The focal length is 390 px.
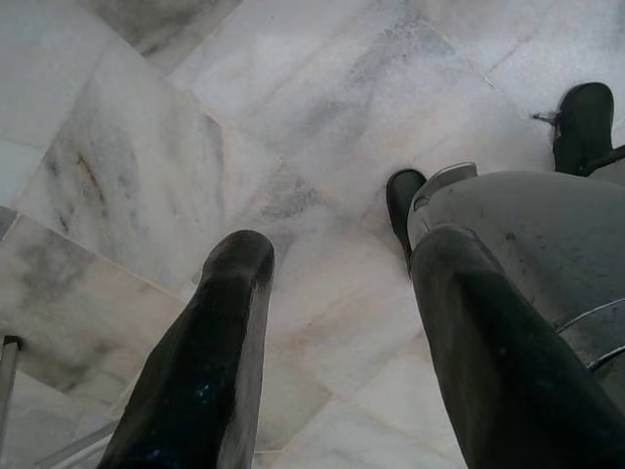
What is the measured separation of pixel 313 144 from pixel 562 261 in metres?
0.484

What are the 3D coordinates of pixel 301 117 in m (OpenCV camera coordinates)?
(-0.018, -0.175, 0.566)

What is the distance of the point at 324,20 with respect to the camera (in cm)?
53.3

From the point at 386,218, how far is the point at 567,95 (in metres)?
0.299

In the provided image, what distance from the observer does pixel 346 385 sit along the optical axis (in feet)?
2.194

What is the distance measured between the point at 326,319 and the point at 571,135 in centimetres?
44.5

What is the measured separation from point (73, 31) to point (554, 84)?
2.246ft

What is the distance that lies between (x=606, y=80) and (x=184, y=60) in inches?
23.17

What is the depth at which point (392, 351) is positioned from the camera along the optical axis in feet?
2.126

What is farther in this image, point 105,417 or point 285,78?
point 105,417

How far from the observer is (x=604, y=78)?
0.525 meters

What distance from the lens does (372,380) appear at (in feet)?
2.177

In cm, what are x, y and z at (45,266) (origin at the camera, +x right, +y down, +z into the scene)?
(-45.5, 4.7, 65.5)

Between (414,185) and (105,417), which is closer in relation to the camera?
(414,185)

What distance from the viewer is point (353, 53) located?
0.541 meters

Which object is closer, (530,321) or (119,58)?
(530,321)

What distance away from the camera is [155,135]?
588 mm

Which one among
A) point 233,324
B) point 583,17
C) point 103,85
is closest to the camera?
point 233,324

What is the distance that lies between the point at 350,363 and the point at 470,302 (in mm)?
622

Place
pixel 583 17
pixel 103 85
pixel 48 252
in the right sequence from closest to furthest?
pixel 583 17 → pixel 103 85 → pixel 48 252

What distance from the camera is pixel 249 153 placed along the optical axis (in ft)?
1.918

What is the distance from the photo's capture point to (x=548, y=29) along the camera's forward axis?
516mm

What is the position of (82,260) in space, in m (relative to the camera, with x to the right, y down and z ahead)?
(-0.386, 0.037, 0.647)
